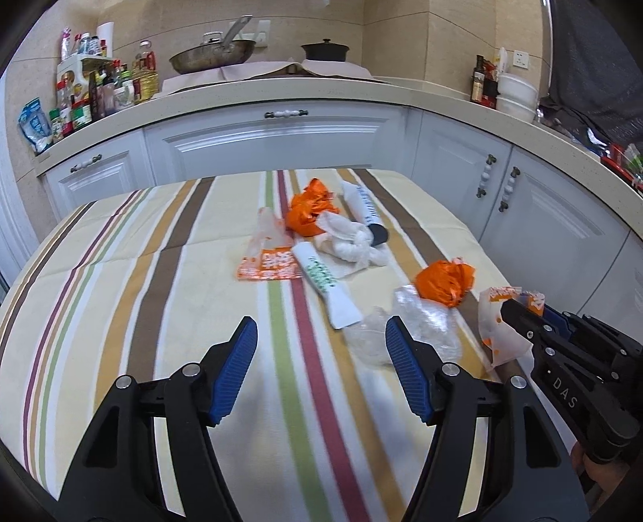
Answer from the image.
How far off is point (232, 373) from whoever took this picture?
Roughly 8.3 centimeters from the viewpoint.
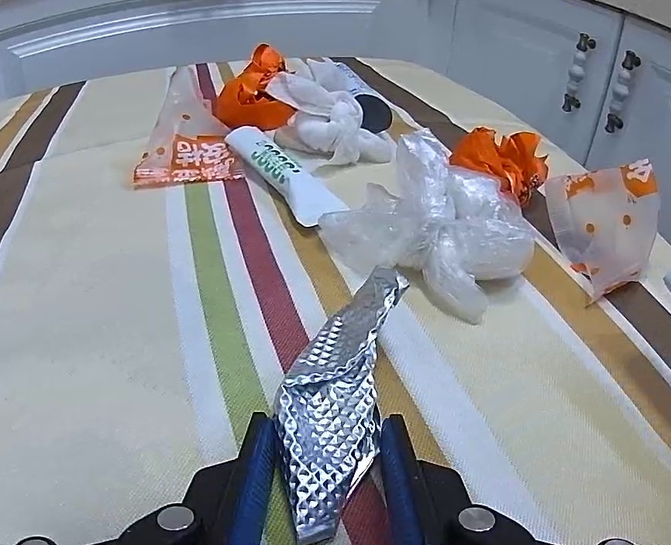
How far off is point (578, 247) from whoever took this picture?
Roughly 20.1 centimeters from the viewpoint.
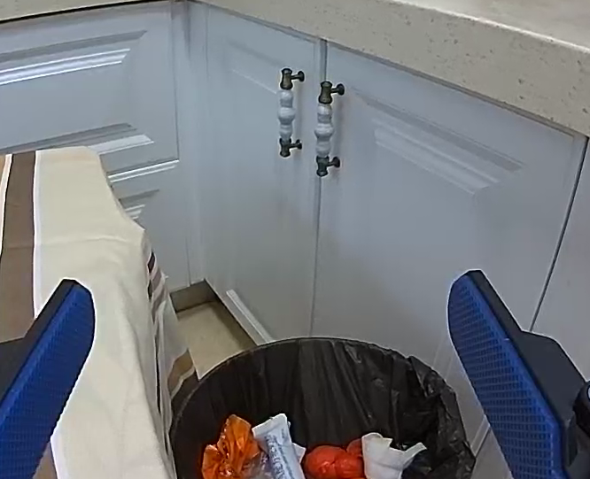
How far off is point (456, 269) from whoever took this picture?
Roughly 53.6 centimeters from the viewpoint.
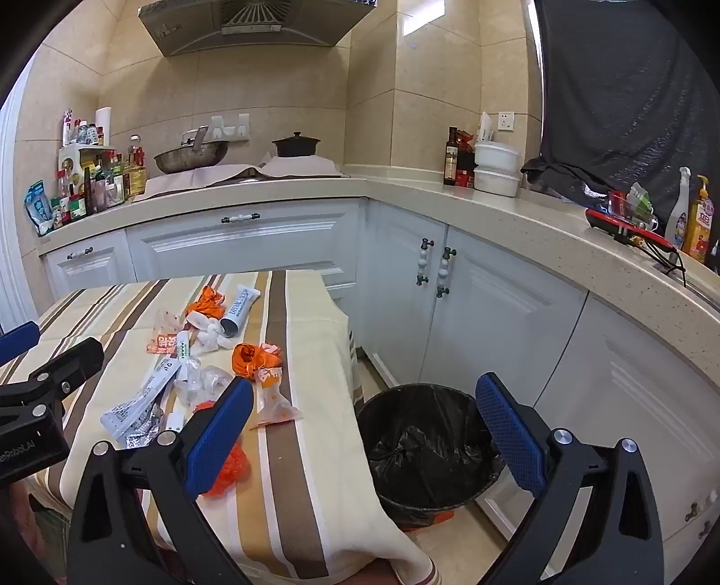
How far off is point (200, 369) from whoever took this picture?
Roughly 24.3 centimeters from the viewpoint.
